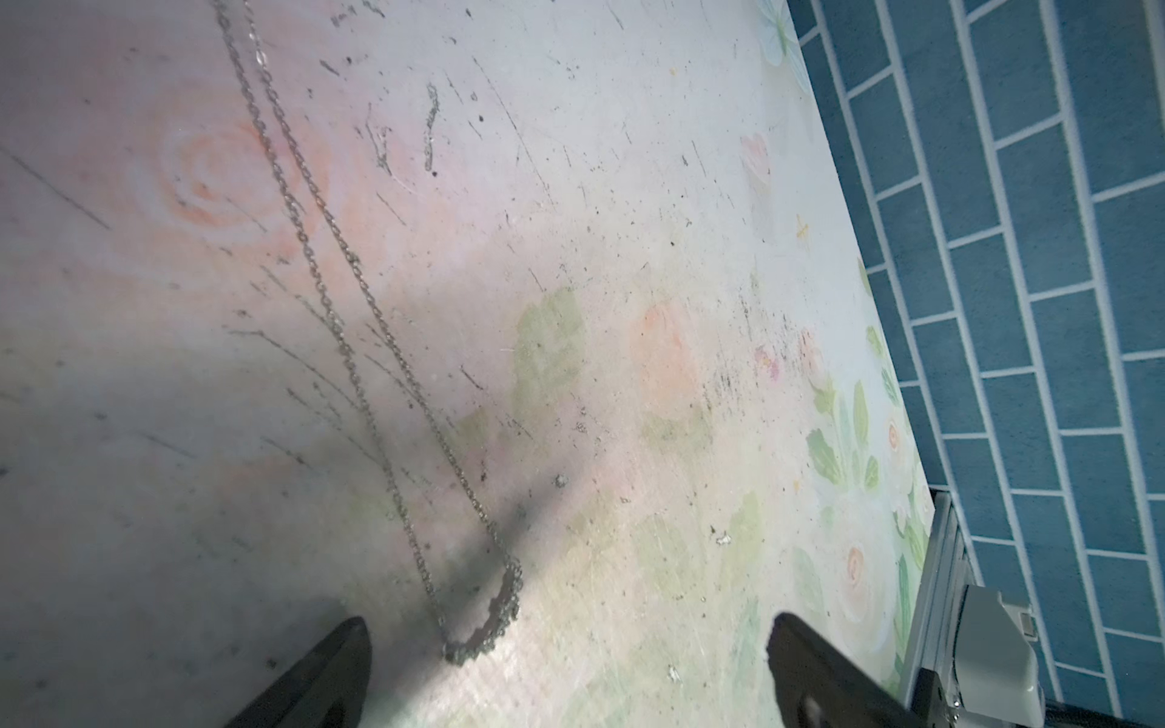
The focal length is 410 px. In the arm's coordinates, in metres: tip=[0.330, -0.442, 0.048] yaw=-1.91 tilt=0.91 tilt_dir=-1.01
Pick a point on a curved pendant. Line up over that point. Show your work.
Curved pendant: at (511, 600)
Spot straight below the gripper: (501, 591)
Error right in the image ≈ 0.004 m
Error up in the image ≈ -0.003 m
Image right, in the arm's axes = (cos(yaw), sin(yaw)) = (cos(-1.91), sin(-1.91)) = (-0.333, -0.943)
Image up, in the arm's axes = (-sin(yaw), cos(yaw)) = (0.943, -0.333)
Move = error right * image right + error up * image up = 0.004 * (-0.333, -0.943) + (-0.003) * (0.943, -0.333) = (-0.004, -0.003) m
Goal = tip + move = (0.330, -0.442) + (-0.004, -0.003) = (0.326, -0.445) m
Length of the move = sqrt((-0.004)^2 + (-0.003)^2) = 0.005 m
Lined up already (within 0.02 m)? 0.005 < 0.02, so yes
